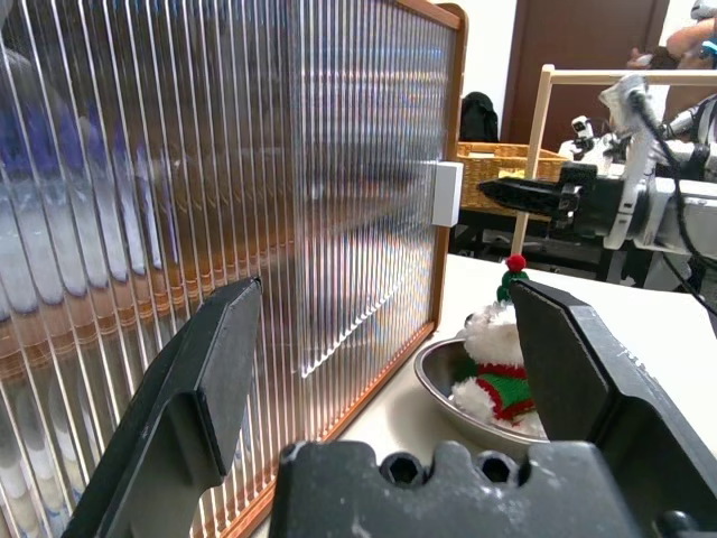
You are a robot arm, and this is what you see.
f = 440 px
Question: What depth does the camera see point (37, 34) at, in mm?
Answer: 129

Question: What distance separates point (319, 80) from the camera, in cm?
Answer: 24.9

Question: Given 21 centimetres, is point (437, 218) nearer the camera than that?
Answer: No

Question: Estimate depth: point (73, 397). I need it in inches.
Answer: 6.4

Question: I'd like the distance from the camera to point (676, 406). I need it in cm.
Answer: 6.4

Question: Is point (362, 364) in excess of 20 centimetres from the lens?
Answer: Yes

